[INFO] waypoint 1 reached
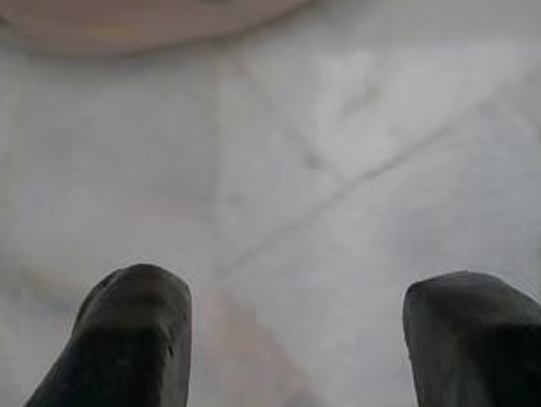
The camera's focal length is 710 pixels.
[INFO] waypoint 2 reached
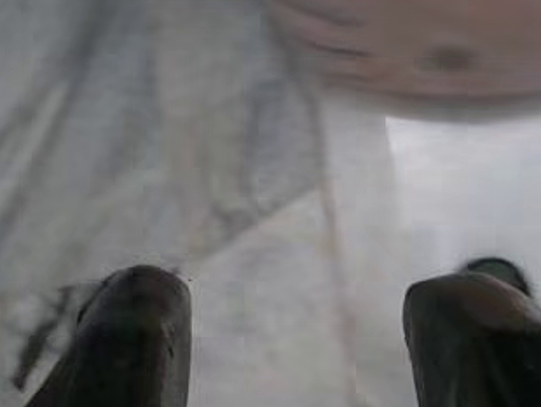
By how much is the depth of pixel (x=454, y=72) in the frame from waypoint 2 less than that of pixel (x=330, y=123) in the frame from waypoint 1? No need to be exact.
0.13 meters
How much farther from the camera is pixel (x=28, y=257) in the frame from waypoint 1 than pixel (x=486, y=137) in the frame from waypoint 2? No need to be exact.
0.09 meters
